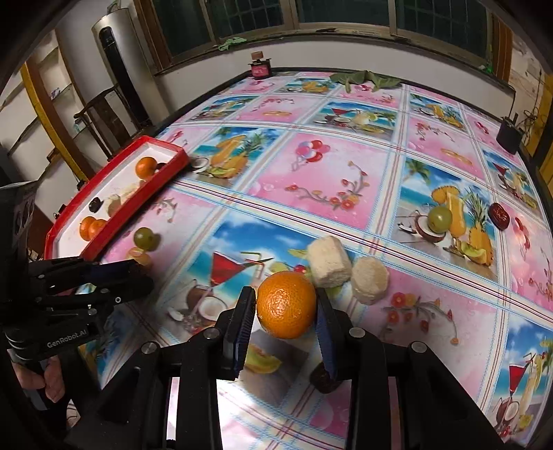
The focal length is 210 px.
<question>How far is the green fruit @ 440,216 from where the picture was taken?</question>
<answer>Around 5.7 inches</answer>
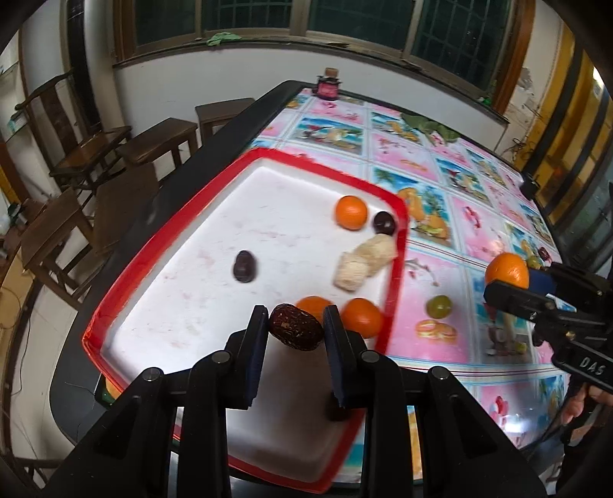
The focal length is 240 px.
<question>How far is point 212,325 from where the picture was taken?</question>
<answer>Around 6.8 inches</answer>
